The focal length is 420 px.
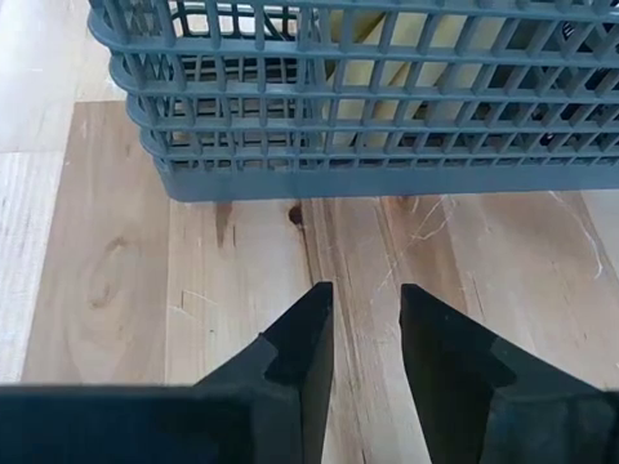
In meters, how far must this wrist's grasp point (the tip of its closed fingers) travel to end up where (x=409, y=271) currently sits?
0.059

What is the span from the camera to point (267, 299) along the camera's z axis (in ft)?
0.506

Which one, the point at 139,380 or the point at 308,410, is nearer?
the point at 308,410

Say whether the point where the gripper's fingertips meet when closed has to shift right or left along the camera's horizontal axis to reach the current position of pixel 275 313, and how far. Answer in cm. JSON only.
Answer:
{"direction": "left", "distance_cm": 2.8}

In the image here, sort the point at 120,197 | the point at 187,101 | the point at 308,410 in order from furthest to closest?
the point at 120,197, the point at 187,101, the point at 308,410

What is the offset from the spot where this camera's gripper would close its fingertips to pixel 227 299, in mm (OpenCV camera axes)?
(-45, 6, 45)

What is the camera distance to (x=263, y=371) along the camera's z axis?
0.205 feet

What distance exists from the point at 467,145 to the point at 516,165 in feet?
0.086

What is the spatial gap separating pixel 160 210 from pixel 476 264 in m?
0.128

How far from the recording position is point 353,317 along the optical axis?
0.153 metres

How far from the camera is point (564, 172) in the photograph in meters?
0.174

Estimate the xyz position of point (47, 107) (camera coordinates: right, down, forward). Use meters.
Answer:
(-0.117, -0.055, 0.192)

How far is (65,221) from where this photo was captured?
0.541 ft

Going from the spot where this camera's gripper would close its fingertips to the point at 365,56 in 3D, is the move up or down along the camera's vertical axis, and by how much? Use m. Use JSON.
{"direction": "up", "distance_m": 0.067}

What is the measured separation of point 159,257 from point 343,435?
0.091 metres

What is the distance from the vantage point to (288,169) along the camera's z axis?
16.0 cm

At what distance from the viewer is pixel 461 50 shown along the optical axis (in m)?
0.116

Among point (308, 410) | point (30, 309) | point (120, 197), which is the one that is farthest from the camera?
point (120, 197)

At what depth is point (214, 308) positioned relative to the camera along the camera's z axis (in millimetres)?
152

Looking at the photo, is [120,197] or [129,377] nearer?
[129,377]

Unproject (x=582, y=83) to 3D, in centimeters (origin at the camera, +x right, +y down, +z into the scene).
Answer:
(8.8, -4.8, 13.0)

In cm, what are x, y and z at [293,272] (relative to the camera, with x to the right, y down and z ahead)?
(-0.6, 1.5, 16.0)

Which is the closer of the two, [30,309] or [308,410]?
[308,410]

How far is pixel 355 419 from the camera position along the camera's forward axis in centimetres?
13.6

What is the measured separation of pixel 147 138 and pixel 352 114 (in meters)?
0.069

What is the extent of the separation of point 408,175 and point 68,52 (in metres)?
0.176
